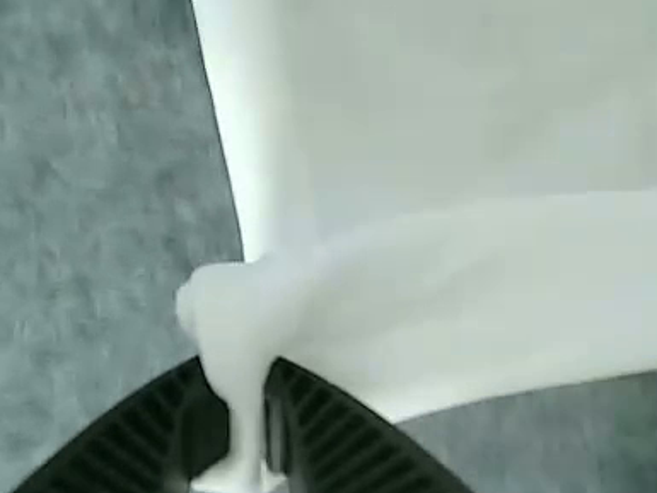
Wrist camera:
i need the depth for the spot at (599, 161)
0.182 m
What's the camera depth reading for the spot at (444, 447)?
0.220 m
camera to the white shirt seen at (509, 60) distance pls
0.175 m
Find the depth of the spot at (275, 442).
0.121 m
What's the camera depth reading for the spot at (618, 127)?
0.180 m
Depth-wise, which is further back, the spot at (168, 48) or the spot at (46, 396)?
the spot at (46, 396)
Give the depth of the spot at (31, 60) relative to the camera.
0.180 m
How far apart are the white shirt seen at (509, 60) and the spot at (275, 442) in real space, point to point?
0.103 m
